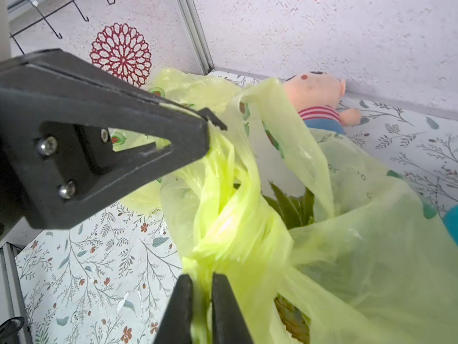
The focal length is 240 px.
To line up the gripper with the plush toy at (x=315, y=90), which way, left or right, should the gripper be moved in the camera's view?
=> right
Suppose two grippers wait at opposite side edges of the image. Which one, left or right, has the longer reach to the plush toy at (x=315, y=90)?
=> left
